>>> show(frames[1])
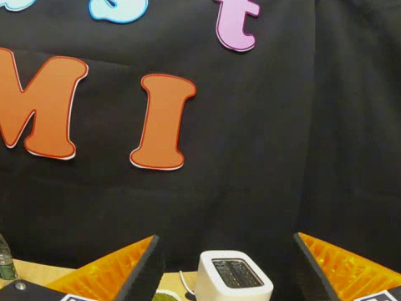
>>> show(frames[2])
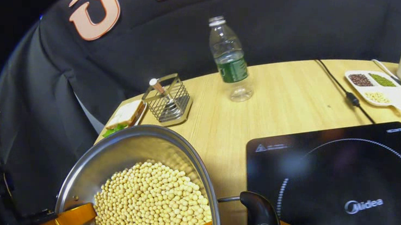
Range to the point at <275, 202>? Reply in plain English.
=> 5.9 inches, roughly.
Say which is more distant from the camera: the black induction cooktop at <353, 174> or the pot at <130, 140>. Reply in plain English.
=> The pot, by depth.
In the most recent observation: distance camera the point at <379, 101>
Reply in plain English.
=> About 9.3 inches.
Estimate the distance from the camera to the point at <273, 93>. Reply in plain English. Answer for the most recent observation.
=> Close to 15.8 inches.
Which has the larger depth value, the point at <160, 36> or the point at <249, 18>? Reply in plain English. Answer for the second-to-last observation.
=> The point at <249, 18> is further.
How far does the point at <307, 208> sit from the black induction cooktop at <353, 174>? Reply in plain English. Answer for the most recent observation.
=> approx 2.9 inches
